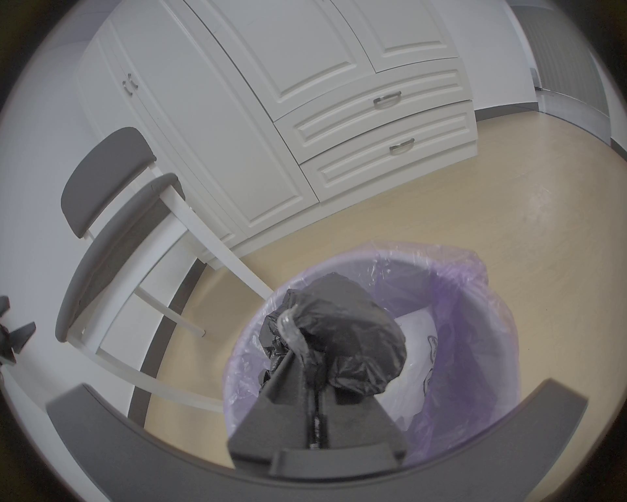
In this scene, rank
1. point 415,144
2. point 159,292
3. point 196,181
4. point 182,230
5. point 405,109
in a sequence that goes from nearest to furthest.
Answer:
1. point 182,230
2. point 405,109
3. point 415,144
4. point 196,181
5. point 159,292

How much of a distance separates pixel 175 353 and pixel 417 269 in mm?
1015

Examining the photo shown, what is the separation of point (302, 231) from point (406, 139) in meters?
0.59

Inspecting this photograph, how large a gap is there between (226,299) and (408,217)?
0.80 metres

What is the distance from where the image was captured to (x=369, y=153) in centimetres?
57.3

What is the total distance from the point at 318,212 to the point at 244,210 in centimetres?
33.9

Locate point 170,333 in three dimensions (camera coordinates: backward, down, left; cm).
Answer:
(-72.5, 47.1, 81.6)

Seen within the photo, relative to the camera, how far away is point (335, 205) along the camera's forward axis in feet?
2.41

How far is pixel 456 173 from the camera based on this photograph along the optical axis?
0.53 m

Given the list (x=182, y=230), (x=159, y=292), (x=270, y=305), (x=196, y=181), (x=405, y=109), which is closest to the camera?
(x=270, y=305)

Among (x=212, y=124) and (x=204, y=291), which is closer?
(x=212, y=124)

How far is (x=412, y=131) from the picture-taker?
503mm

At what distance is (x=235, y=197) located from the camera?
681 millimetres

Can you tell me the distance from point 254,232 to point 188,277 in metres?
0.65

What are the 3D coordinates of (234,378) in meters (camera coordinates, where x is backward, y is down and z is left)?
(-0.132, 0.124, 0.077)

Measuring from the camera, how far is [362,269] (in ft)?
0.55

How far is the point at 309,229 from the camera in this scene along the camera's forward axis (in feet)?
2.52

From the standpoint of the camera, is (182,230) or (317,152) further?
(317,152)

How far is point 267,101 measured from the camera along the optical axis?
450 millimetres

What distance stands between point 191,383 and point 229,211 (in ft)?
2.39

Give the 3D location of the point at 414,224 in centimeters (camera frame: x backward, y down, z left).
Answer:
(-47.6, -8.2, -31.3)

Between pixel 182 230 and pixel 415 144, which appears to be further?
pixel 415 144

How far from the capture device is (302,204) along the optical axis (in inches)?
28.22
